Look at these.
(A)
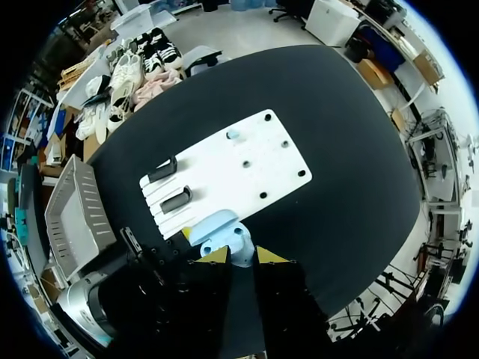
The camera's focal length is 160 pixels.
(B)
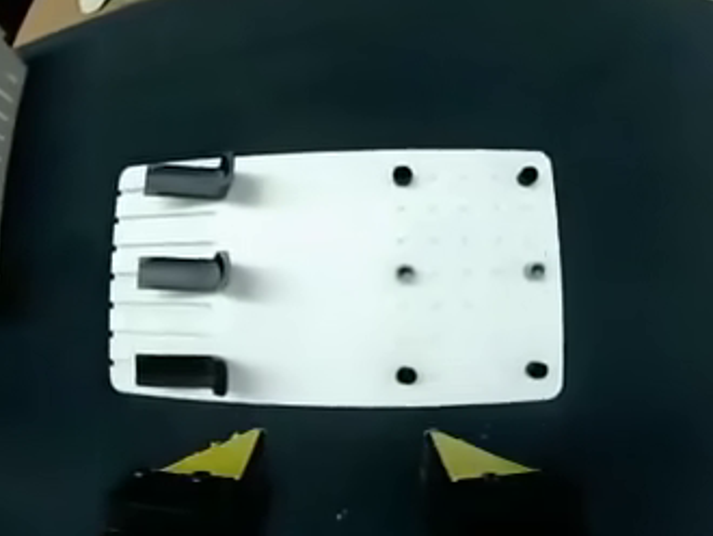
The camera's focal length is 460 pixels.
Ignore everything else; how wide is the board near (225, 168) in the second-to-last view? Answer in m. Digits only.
0.160
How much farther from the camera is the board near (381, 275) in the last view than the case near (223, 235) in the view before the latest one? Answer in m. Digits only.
0.141
